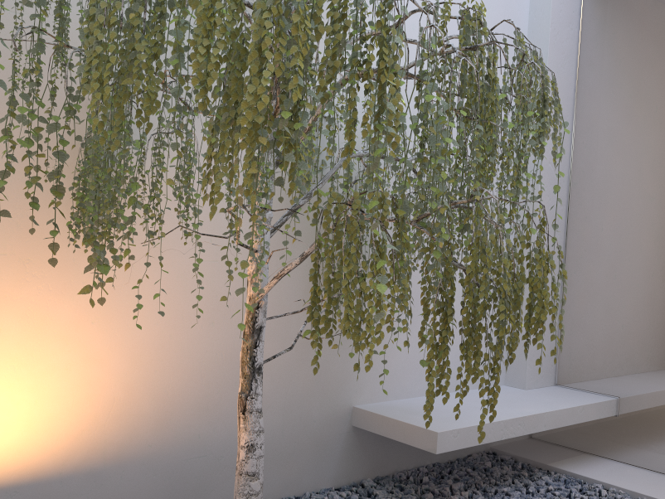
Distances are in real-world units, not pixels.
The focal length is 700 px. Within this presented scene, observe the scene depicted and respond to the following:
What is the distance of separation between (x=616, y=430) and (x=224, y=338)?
92.8 inches

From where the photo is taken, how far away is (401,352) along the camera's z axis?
12.8 feet

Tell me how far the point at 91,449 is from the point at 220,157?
171 centimetres

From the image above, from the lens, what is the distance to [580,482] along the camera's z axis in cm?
365

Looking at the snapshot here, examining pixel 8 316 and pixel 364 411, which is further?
pixel 364 411

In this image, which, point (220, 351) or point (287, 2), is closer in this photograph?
point (287, 2)

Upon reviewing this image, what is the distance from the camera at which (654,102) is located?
3856 mm

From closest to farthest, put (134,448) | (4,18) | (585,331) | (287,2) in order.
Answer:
(287,2)
(4,18)
(134,448)
(585,331)

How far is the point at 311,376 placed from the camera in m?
3.60

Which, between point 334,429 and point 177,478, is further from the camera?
point 334,429

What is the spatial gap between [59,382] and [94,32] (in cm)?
152

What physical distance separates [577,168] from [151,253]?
261 cm

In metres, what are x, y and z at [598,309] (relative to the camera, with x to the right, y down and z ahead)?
(1.64, 0.37, 4.11)

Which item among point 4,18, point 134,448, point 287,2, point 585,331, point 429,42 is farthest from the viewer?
point 585,331

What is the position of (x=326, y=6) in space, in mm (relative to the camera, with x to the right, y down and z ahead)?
(-43, -1199, 3588)

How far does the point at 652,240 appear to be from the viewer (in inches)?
150

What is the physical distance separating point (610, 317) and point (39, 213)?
3.01 metres

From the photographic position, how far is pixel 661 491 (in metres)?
3.38

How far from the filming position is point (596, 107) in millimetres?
4217

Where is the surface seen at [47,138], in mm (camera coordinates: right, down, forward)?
(-970, -385, 2749)

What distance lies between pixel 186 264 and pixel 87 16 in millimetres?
1362

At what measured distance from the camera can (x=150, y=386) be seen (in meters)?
3.19

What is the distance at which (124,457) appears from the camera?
10.3ft
